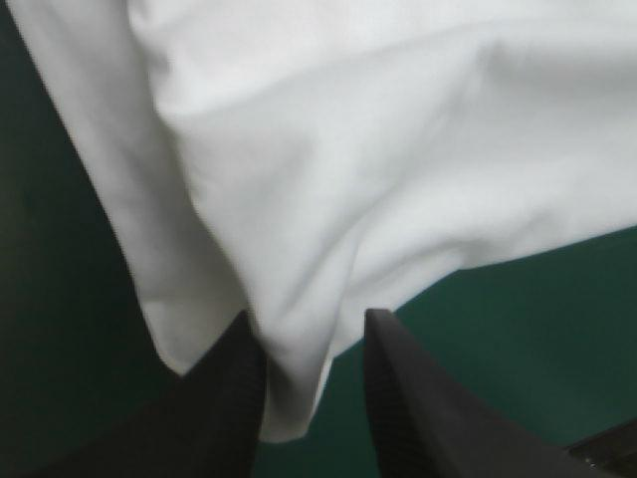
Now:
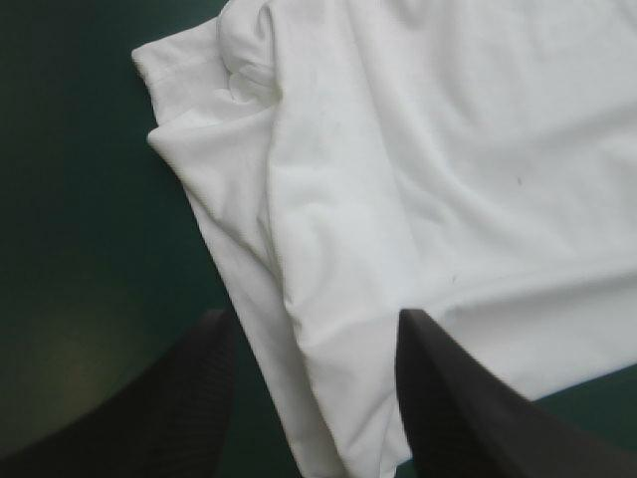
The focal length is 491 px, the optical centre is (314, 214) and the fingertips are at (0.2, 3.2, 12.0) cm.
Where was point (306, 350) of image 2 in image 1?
[176, 120]
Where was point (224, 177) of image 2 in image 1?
out of view
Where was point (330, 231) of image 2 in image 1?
out of view
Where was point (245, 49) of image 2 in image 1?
out of view
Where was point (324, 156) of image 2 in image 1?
out of view
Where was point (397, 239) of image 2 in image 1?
out of view
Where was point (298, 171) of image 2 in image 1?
out of view
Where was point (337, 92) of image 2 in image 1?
out of view
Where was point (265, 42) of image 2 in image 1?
out of view
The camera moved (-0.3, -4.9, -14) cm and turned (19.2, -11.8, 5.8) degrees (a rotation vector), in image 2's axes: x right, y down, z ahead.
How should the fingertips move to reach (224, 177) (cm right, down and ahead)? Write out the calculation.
In image 1: out of view, so can't triangulate
Depth ≈ 28.6 cm
Right of the camera = (x − centre x) × depth ÷ focal length = (224 − 314) × 28.6 ÷ 491 = -5.2 cm
Down from the camera = (y − centre y) × depth ÷ focal length = (177 − 214) × 28.6 ÷ 491 = -2.2 cm
From the fingertips = (right, down, depth) − fingertips = (-5.2, -2.2, 28.6) − (0.2, 3.2, 12.0) = (-5.4, -5.4, 16.6) cm
Between the fingers? no
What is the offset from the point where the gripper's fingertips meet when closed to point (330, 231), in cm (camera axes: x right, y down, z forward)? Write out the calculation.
In image 1: out of view, so can't triangulate
Depth ≈ 28.1 cm
Right of the camera = (x − centre x) × depth ÷ focal length = (330 − 314) × 28.1 ÷ 491 = 0.9 cm
Down from the camera = (y − centre y) × depth ÷ focal length = (231 − 214) × 28.1 ÷ 491 = 1.0 cm
From the fingertips = (right, down, depth) − fingertips = (0.9, 1.0, 28.1) − (0.2, 3.2, 12.0) = (0.7, -2.2, 16.1) cm
Between the fingers? no
